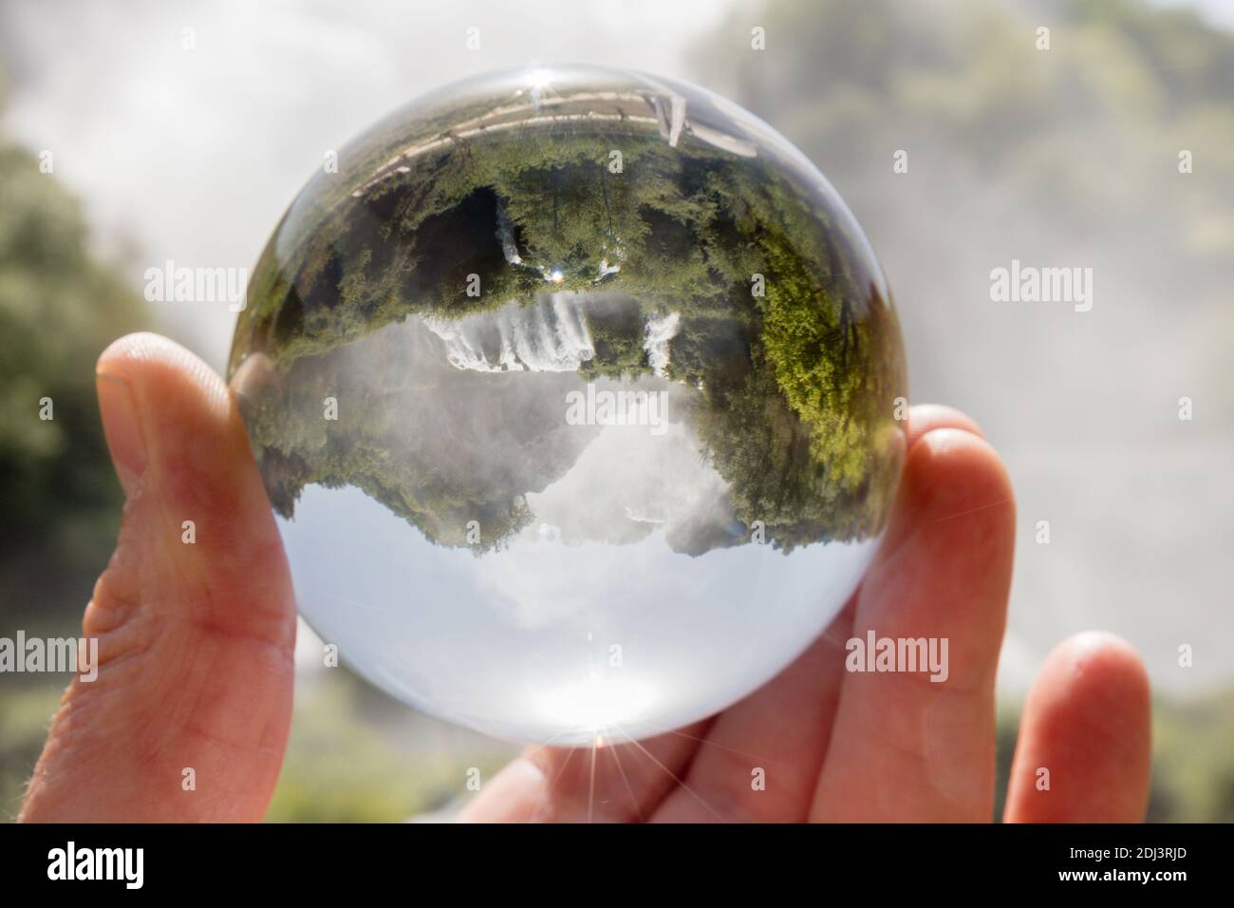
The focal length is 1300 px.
Question: how wide the transparent sphere near 570,403 is?
Answer: Looks like 8.0 centimetres.

Question: Give the depth of the transparent sphere near 570,403 relative to the camera.
Answer: Roughly 14.6 centimetres from the viewpoint.

